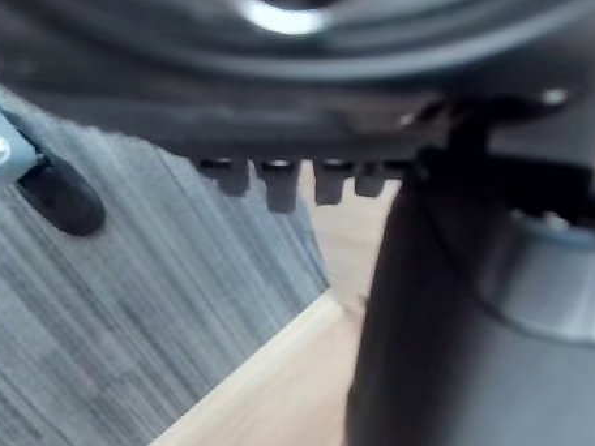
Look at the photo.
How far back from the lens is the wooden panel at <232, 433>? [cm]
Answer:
about 65.4 cm
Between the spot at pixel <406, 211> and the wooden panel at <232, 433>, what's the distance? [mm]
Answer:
about 701 mm
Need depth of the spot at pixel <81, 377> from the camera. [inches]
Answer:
about 22.6 in
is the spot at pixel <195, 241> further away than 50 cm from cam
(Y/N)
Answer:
Y
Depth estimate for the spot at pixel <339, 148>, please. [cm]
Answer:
about 7.0 cm
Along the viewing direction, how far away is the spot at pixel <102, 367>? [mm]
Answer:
about 585 mm
